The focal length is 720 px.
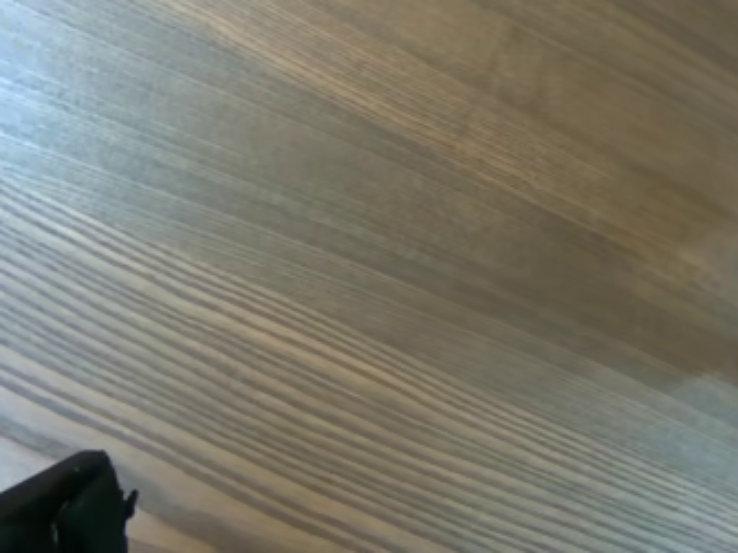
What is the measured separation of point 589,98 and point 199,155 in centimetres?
25.1

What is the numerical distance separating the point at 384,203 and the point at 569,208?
12.2 cm

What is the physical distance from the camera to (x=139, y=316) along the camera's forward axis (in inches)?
16.48

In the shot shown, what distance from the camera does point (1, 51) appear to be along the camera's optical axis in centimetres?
41.1

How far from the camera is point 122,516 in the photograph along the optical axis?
0.339 feet

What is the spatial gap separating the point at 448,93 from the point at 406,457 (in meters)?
0.226

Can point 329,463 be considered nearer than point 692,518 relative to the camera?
Yes

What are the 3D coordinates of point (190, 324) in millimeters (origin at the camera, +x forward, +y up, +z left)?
(422, -27, 98)

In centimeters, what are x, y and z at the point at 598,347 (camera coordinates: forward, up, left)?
(45.6, -4.6, -15.1)

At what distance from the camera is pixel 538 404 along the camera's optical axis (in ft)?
1.473

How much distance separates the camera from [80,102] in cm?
41.6

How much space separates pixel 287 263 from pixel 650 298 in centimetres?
23.9

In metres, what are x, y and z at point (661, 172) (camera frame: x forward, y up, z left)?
(0.467, 0.071, -0.202)

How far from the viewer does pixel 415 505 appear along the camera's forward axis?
0.437 metres

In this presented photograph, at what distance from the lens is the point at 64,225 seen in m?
0.414

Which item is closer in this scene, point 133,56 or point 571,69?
point 133,56

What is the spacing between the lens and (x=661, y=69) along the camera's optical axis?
1.539ft

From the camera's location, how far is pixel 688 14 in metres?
0.473

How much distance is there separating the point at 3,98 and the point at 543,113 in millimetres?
313

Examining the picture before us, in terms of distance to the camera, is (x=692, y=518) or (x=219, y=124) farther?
(x=692, y=518)

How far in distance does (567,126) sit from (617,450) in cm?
21.6
